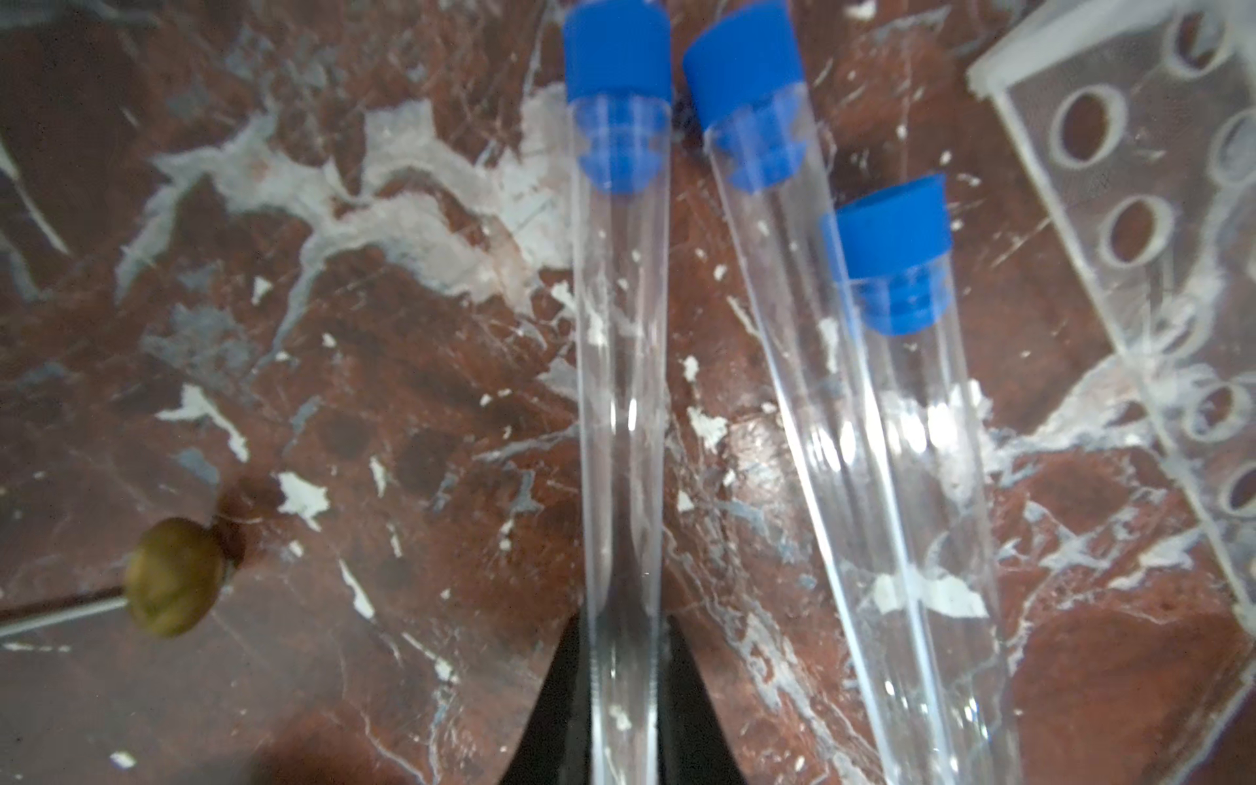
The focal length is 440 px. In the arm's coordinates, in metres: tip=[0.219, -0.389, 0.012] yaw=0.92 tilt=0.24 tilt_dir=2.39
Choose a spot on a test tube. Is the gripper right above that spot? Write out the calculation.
Test tube: pixel (621, 399)
Spot straight below the gripper: (622, 645)
Gap right in the image: about 0.000 m
Gap up in the image: about 0.051 m
Image right, in the arm's axes = (cos(yaw), sin(yaw)) = (cos(0.92), sin(0.92)) = (0.606, 0.796)
Image up, in the arm's axes = (-sin(yaw), cos(yaw)) = (-0.796, 0.606)
Move = gap right * image right + gap up * image up = 0.000 * (0.606, 0.796) + 0.051 * (-0.796, 0.606) = (-0.041, 0.031) m
Goal = tip + move = (0.219, -0.389) + (-0.041, 0.031) = (0.178, -0.358) m
Distance to move = sqrt((-0.041)^2 + 0.031^2) = 0.051 m
Lined up (within 0.02 m)? 0.051 >= 0.02, so no
